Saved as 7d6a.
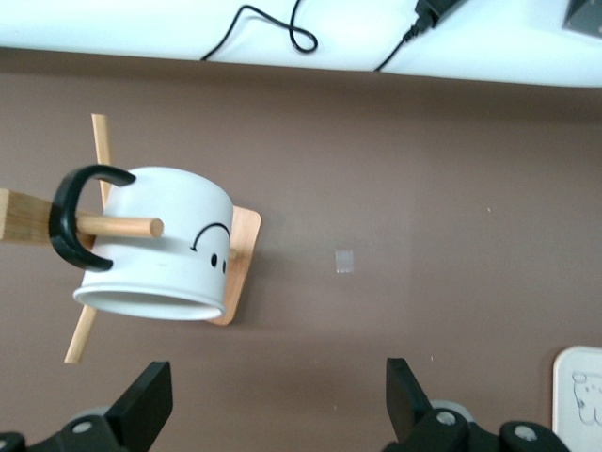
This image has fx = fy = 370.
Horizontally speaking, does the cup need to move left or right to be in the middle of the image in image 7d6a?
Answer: right
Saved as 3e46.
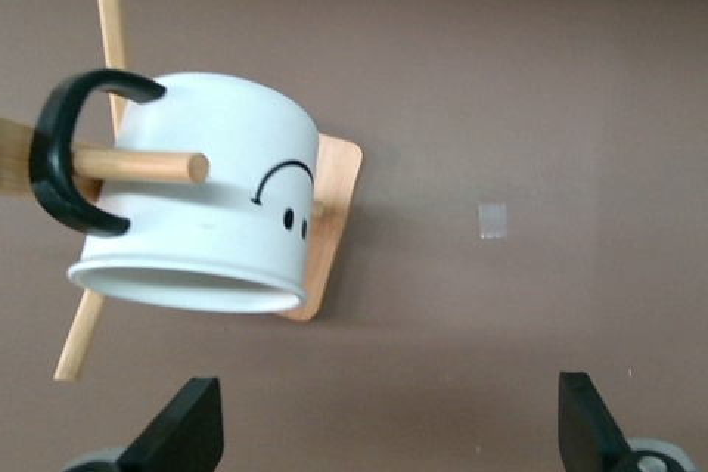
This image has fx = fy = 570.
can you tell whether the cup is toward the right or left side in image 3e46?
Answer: left
